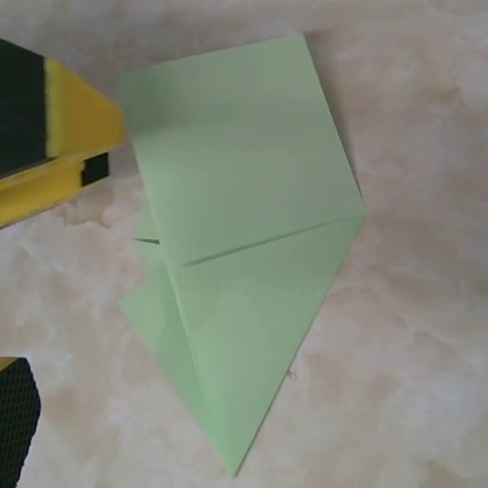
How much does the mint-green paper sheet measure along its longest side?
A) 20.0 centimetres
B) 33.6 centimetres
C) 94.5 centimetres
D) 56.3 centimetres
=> A) 20.0 centimetres
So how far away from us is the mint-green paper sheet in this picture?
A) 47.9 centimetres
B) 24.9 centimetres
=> B) 24.9 centimetres
